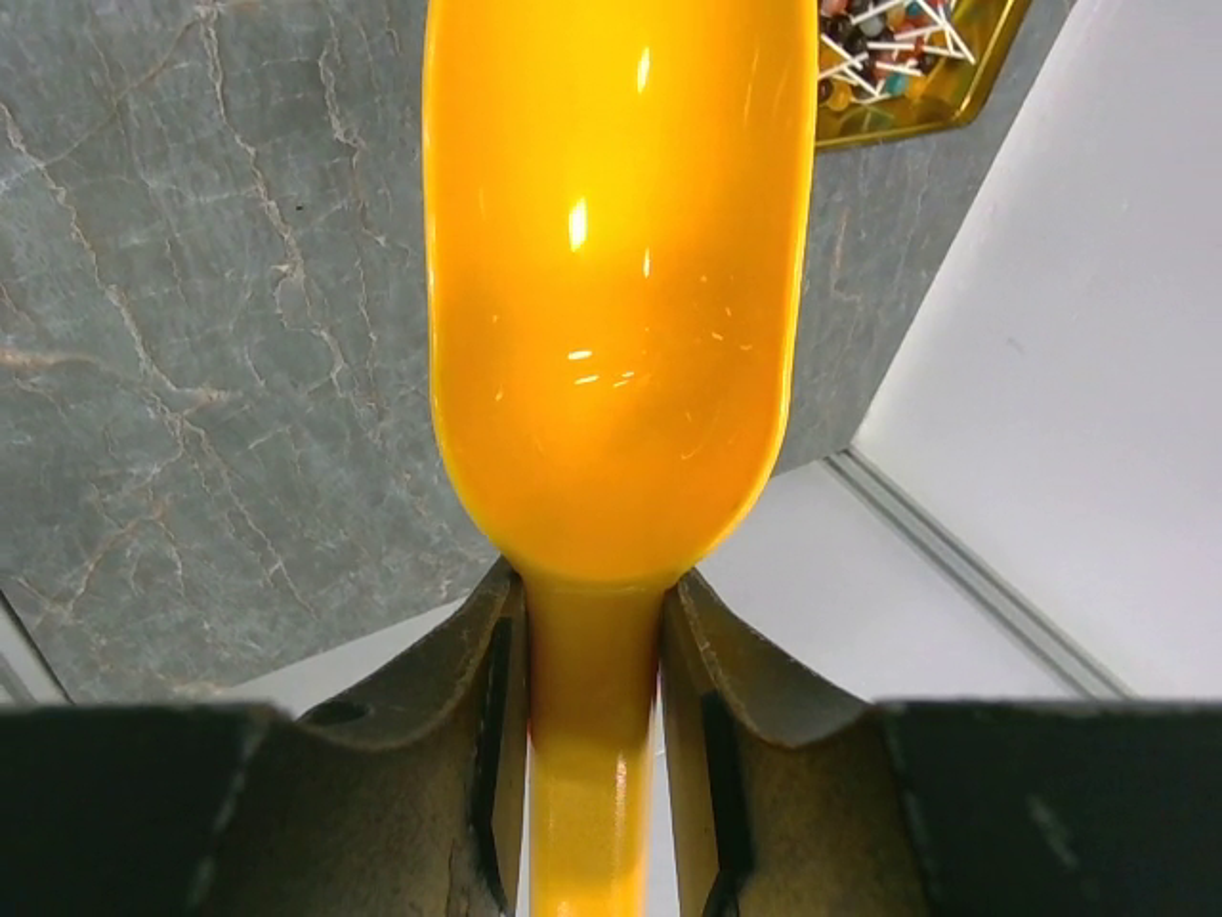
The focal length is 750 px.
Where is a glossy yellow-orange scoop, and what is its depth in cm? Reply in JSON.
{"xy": [621, 144], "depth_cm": 10.0}
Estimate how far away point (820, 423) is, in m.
0.729
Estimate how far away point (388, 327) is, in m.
0.384
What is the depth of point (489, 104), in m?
0.101
